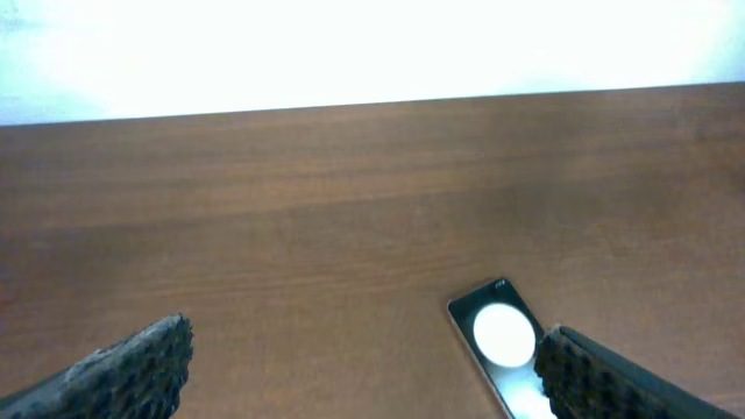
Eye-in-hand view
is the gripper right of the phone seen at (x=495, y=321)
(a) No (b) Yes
a
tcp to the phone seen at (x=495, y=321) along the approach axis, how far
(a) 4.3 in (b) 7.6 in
b
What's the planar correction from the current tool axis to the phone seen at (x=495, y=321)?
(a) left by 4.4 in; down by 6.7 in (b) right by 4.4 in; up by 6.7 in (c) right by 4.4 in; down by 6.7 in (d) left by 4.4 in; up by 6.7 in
c
